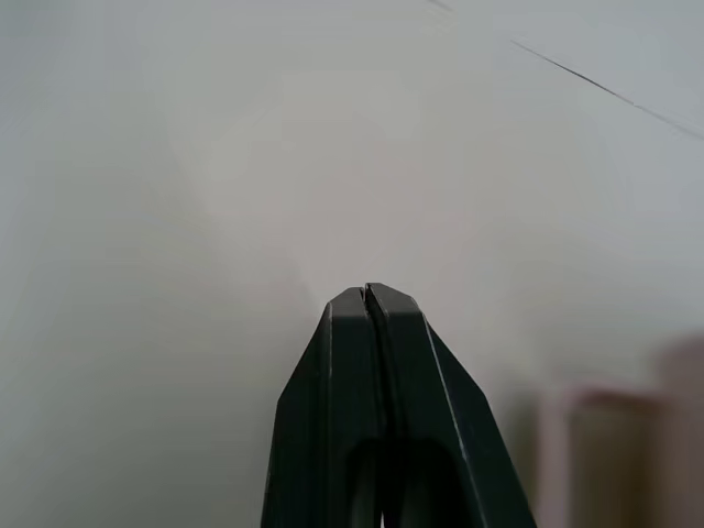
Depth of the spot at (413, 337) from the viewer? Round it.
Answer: around 0.07 meters
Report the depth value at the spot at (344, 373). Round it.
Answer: around 0.06 meters
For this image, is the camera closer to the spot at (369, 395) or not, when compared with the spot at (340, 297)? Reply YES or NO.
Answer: YES
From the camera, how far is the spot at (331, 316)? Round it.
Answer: around 0.07 meters
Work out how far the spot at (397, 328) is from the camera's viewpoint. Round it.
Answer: around 0.07 meters
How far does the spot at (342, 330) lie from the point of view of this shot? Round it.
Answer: around 0.07 meters
